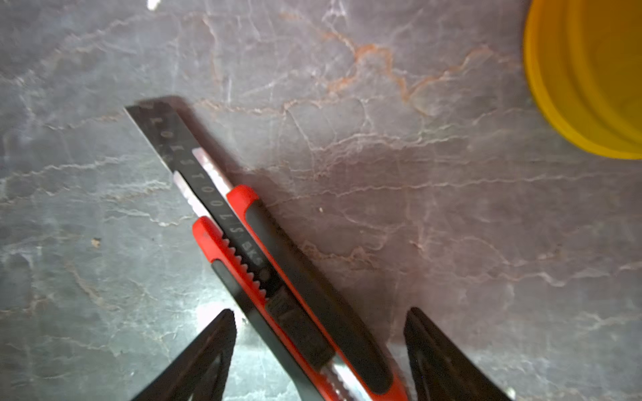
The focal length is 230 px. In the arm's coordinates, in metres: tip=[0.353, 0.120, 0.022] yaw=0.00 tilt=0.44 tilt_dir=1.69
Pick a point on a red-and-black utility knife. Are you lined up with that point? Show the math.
Red-and-black utility knife: at (319, 340)
Going straight down, the gripper lands at: (314, 323)
Gap right in the picture ≈ 0.002 m
Gap up in the picture ≈ -0.003 m
Picture right, in the arm's axes = (cos(yaw), sin(yaw)) = (cos(0.00), sin(0.00)) = (1.000, 0.000)
Picture up, in the arm's axes = (-sin(yaw), cos(yaw)) = (0.000, 1.000)
Move = gap right × picture right + gap up × picture up = 0.002 × (1.000, 0.000) + (-0.003) × (0.000, 1.000) = (0.002, -0.003) m
New position = tip + move = (0.353, 0.120) + (0.002, -0.003) = (0.355, 0.117) m
Length of the move = √(0.002² + (-0.003)²) = 0.004 m
Lined up (within 0.02 m)? 0.004 < 0.02, so yes
